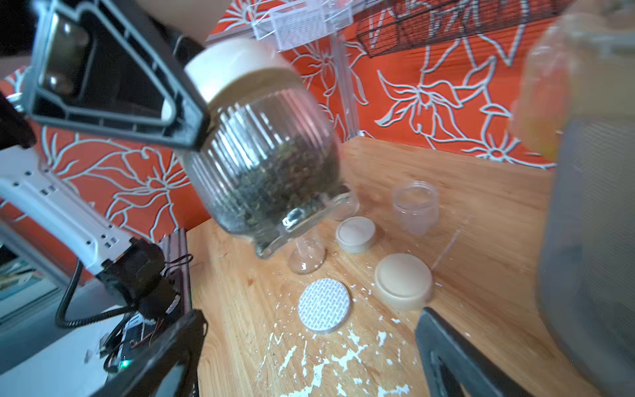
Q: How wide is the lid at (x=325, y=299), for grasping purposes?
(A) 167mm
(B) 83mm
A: B
